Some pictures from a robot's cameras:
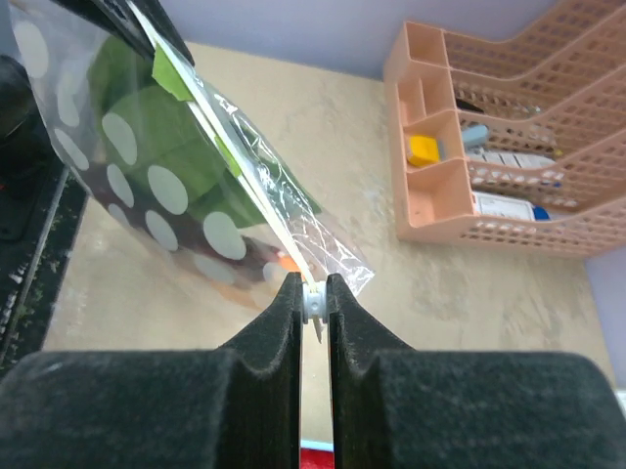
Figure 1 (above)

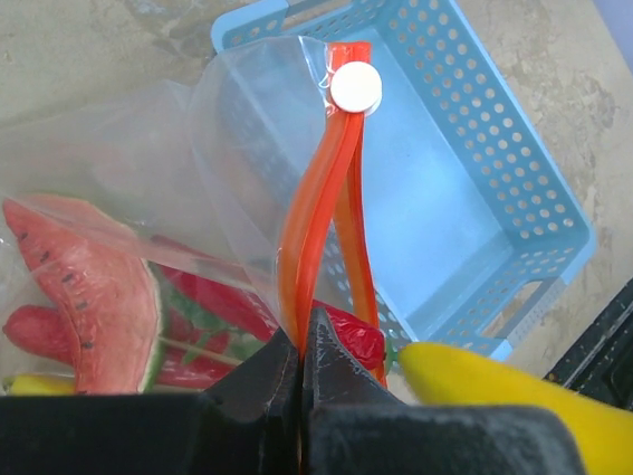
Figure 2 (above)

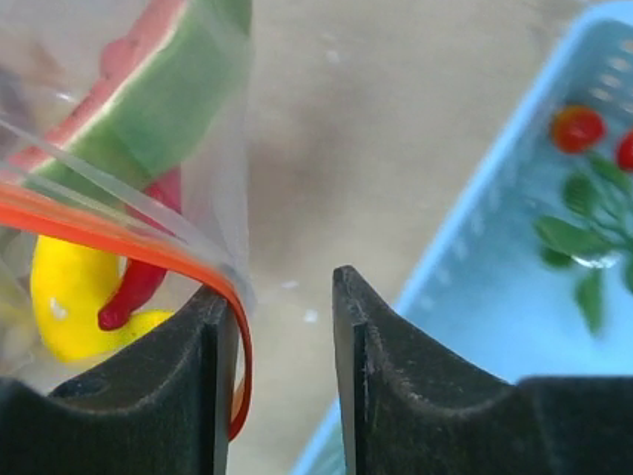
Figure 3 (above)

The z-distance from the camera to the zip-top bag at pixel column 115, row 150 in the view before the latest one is 0.321 metres.
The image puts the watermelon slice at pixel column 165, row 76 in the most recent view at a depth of 0.168 metres.
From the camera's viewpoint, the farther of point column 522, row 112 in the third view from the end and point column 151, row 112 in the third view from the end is point column 522, row 112 in the third view from the end.
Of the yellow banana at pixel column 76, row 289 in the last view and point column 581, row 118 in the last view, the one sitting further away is point column 581, row 118 in the last view.
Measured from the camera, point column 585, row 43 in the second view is 0.560 metres away.
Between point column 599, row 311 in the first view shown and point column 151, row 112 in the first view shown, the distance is 0.639 metres.
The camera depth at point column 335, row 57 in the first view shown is 0.645 metres.
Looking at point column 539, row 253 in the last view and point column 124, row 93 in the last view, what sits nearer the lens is point column 124, row 93 in the last view.
